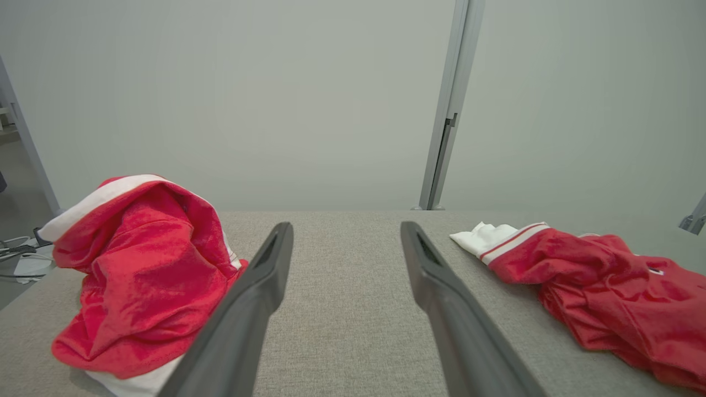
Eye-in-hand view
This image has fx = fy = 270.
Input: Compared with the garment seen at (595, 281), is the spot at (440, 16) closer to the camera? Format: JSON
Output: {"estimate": false}
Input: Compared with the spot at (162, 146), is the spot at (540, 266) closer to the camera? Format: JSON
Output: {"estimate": true}
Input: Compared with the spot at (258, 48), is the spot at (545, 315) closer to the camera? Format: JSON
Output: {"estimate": true}
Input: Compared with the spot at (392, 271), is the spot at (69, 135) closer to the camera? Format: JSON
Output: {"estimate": false}
